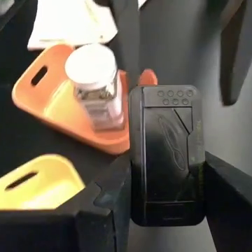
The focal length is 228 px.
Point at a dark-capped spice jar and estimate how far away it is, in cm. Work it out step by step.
Position in the image: (101, 101)
Opposite edges: (74, 93), (120, 83)
Size in pixels = sqrt((120 - 74)^2 + (93 - 83)^2) = 47 px
Actual size ≈ 4.8 cm
Depth = focal length * actual size / size in pixels = 228 * 4.8 / 47 = 23.3 cm
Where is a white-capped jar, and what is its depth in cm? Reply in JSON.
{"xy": [94, 83], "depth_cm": 21.4}
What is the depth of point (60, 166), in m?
0.240
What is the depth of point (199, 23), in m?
0.424
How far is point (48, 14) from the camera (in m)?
0.445
